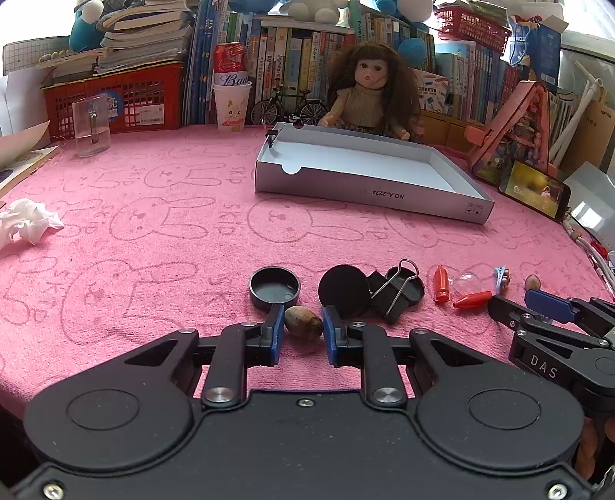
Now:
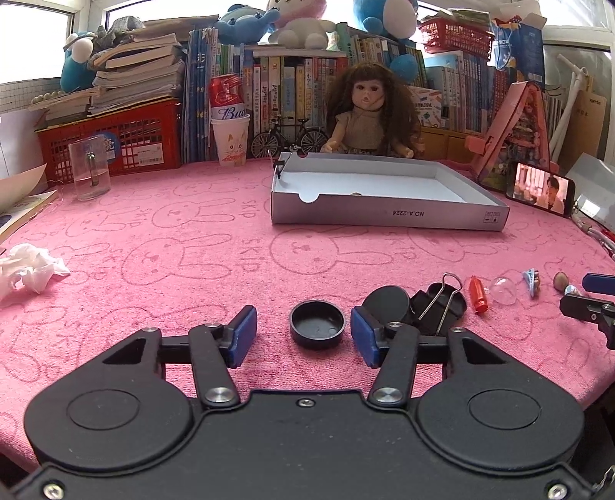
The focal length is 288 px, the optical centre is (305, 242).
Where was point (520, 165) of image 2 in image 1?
[516, 163]
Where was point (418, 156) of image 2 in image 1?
[415, 139]
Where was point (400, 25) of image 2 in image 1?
[415, 9]
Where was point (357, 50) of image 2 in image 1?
[367, 29]
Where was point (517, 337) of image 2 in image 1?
[473, 331]
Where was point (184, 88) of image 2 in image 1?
[190, 52]
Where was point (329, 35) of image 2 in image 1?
[341, 10]
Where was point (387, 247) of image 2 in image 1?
[360, 225]
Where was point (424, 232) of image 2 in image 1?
[402, 215]
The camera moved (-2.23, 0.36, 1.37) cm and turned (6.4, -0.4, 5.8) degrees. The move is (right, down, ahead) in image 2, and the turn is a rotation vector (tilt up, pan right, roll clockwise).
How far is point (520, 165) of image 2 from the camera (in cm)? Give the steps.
Match in image 1: (516, 163)
Lens distortion: too large to triangulate
Estimated depth ≈ 43.6 cm
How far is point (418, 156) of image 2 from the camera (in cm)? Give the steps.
Match in image 1: (415, 139)
Lens distortion: too large to triangulate
Estimated depth ≈ 58.4 cm
